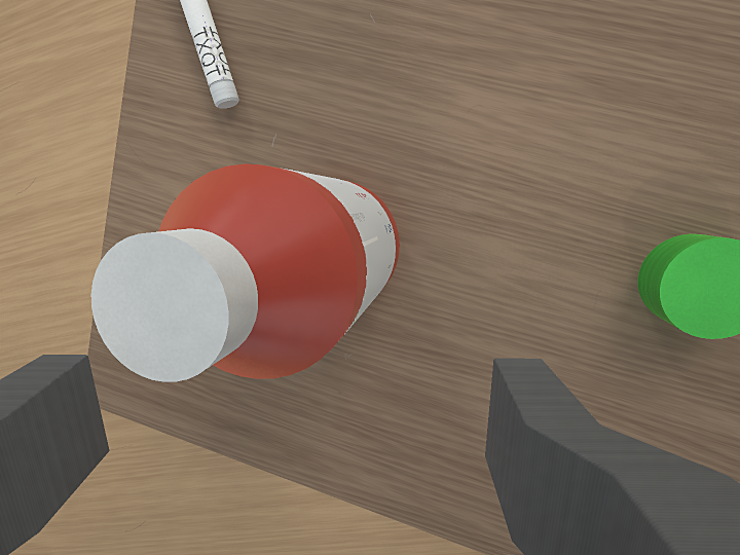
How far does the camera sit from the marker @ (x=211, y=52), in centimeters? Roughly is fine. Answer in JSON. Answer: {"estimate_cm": 20}
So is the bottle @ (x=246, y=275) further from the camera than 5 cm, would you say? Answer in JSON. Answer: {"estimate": true}
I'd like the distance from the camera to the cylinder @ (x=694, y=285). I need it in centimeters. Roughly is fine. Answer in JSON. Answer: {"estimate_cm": 17}
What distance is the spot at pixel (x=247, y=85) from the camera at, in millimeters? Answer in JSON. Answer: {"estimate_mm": 212}
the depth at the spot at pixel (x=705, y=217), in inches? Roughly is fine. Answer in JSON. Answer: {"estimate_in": 7}
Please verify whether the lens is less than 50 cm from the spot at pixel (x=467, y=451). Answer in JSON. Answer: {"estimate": true}
